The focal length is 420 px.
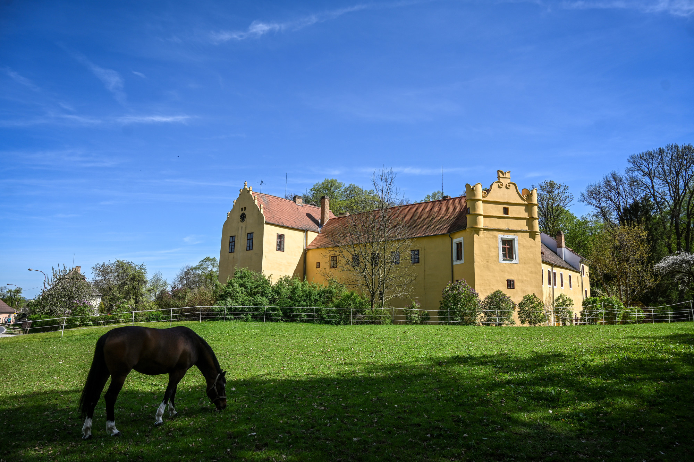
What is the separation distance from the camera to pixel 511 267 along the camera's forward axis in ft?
99.6

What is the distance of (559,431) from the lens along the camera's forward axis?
7848 mm

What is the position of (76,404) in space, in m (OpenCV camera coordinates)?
(-6.19, 3.99, 9.71)

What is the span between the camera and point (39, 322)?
29656mm

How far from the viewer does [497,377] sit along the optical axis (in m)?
10.9

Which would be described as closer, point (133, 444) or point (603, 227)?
point (133, 444)

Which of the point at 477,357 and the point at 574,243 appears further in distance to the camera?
the point at 574,243

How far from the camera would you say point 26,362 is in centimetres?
1567

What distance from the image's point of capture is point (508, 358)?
12953mm

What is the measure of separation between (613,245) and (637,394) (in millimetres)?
36157

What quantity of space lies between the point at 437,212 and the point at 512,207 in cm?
611

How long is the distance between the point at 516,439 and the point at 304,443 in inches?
146

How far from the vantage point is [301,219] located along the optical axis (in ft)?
137

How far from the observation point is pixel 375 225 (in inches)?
1294

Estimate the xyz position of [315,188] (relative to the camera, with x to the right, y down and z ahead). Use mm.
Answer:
(-4617, -6345, 63062)

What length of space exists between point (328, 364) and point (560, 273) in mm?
31359

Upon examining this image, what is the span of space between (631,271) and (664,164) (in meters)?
15.0

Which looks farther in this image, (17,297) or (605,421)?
(17,297)

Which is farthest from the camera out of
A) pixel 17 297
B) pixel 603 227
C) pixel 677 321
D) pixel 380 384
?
pixel 17 297

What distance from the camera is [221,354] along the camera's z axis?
15.5 meters

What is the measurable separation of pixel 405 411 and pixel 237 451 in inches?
143

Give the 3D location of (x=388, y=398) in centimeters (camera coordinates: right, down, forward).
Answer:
(96, 388, 983)

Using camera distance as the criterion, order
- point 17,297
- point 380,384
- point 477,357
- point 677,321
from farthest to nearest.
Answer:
point 17,297
point 677,321
point 477,357
point 380,384
